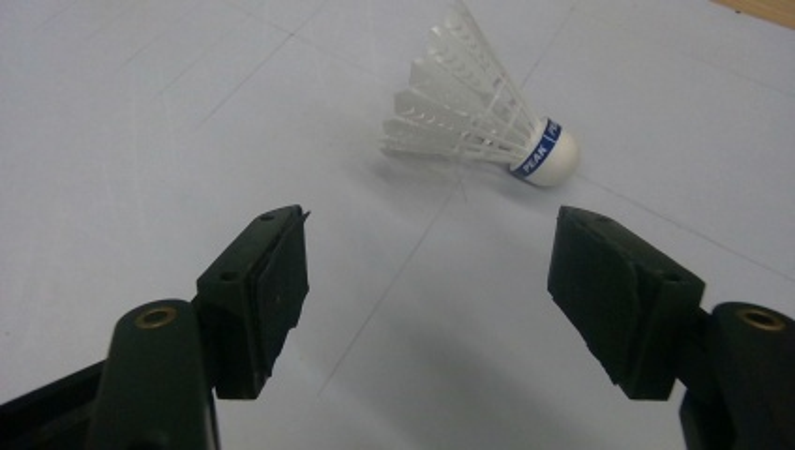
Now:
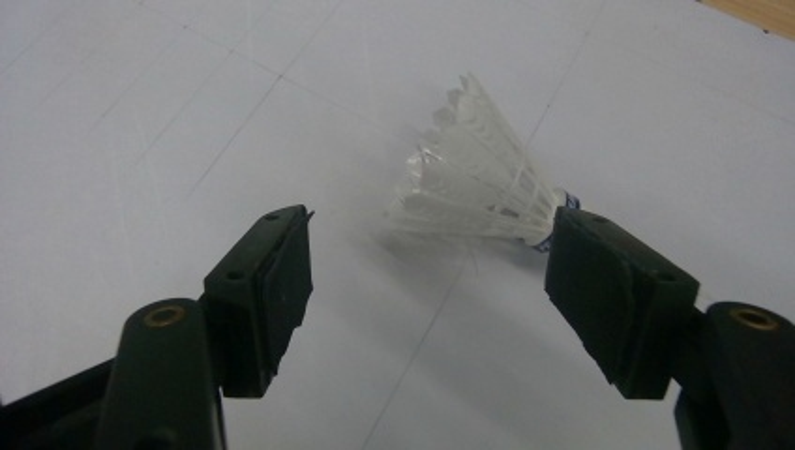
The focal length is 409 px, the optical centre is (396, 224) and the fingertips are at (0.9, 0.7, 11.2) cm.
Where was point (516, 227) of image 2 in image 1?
[498, 154]
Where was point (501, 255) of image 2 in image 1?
[487, 184]
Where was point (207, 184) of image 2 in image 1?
[217, 117]
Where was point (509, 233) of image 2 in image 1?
[491, 159]
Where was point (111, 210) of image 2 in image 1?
[126, 136]
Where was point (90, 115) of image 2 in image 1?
[117, 60]
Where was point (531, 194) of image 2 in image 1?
[510, 121]
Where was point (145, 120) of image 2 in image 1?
[166, 65]
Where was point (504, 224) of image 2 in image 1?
[487, 152]
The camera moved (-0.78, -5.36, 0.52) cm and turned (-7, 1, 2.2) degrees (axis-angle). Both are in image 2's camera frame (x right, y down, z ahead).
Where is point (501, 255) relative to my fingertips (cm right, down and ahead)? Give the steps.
Same point in image 1: (487, 184)
Lens distortion: small
With the camera's turn undone = (487, 184) rotated by (7, -1, -2.2) degrees = (479, 130)
Parallax in y = 130 - 255 = -125 px
Pixels from centre = 130 - 224 = -94 px
Depth = (focal length * move down - pixels from centre * move ahead) / parallax = (409 * (-5.36) - (-94) * 0.52) / (-125) = (-2192.24 - (-48.88)) / (-125) = -2143.36 / (-125) = 17.1 cm
Right of the camera = (x - centre x) * depth / focal length = (501 - 396) * 17.1 / 409 = 4.4 cm
Down from the camera = (y - centre y) * depth / focal length = (255 - 224) * 17.1 / 409 = 1.3 cm
From the fingertips = (right, down, depth) - fingertips = (4.4, 1.3, 17.1) - (0.9, 0.7, 11.2) = (3.5, 0.6, 5.9) cm
Between the fingers? no
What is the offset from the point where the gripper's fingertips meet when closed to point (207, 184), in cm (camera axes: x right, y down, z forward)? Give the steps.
Same point in image 1: (217, 117)
Lens distortion: small
With the camera's turn undone = (217, 117) rotated by (7, -1, -2.2) degrees = (196, 68)
Parallax in y = 68 - 184 = -116 px
Pixels from centre = 68 - 224 = -156 px
Depth = (focal length * move down - pixels from centre * move ahead) / parallax = (409 * (-5.36) - (-156) * 0.52) / (-116) = (-2192.24 - (-81.12)) / (-116) = -2111.12 / (-116) = 18.2 cm
Right of the camera = (x - centre x) * depth / focal length = (207 - 396) * 18.2 / 409 = -8.4 cm
Down from the camera = (y - centre y) * depth / focal length = (184 - 224) * 18.2 / 409 = -1.8 cm
From the fingertips = (right, down, depth) - fingertips = (-8.4, -1.8, 18.2) - (0.9, 0.7, 11.2) = (-9.3, -2.5, 7.0) cm
Between the fingers? no
